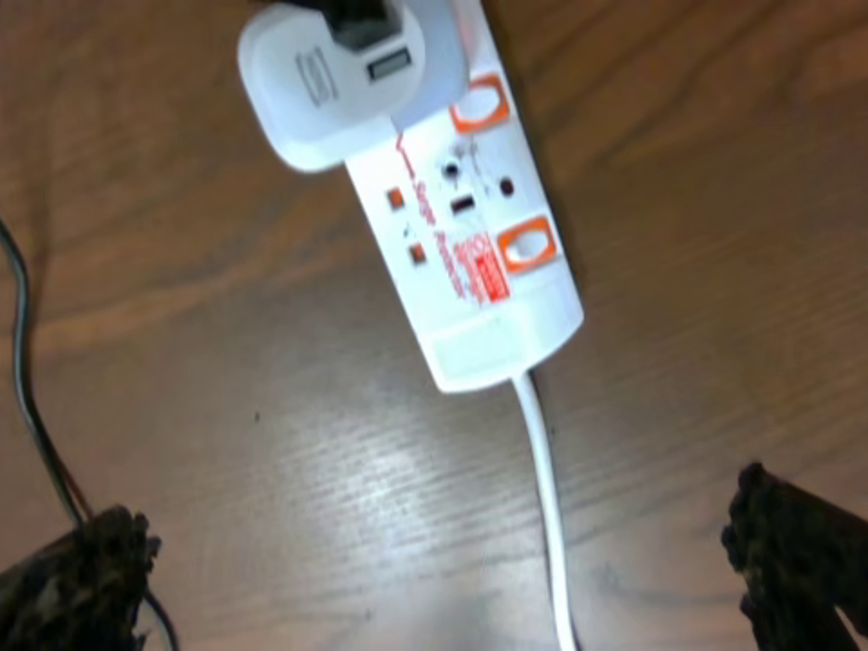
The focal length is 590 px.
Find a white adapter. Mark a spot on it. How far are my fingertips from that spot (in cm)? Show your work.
Where the fingertips would meet: at (413, 538), depth ≈ 9.5 cm
White adapter: at (337, 98), depth ≈ 17.7 cm
Ahead = object depth - fingertip depth = 17.7 - 9.5 = 8.2 cm
Right of the fingertips ≈ -2.3 cm
Down from the fingertips ≈ -10.2 cm
Total distance = sqrt(ahead^2 + right^2 + down^2) = sqrt(8.2^2 + (-2.3)^2 + (-10.2)^2) = 13.3 cm
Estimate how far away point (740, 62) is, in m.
0.219
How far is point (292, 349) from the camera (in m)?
0.264
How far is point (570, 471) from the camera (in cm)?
27.0
